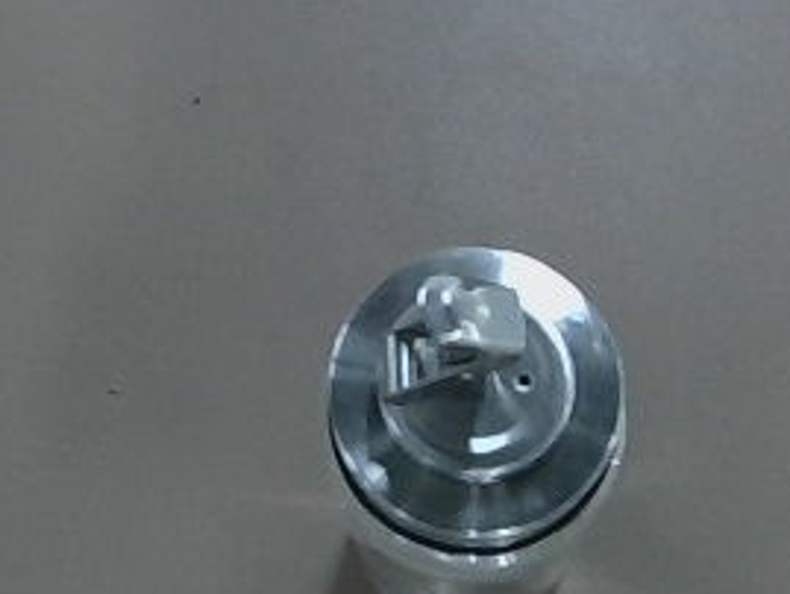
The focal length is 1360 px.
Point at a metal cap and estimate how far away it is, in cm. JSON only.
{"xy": [459, 345], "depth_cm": 19.1}
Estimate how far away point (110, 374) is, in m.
0.40
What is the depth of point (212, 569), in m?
0.38
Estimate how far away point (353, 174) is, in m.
0.41
